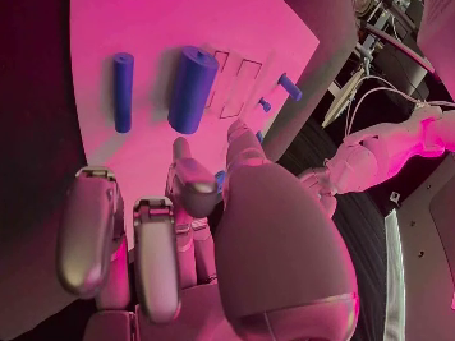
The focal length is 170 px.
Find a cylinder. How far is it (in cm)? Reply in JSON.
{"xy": [198, 68], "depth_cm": 11.5}
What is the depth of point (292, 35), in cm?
20.6
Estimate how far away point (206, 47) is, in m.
0.138
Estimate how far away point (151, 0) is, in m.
0.082
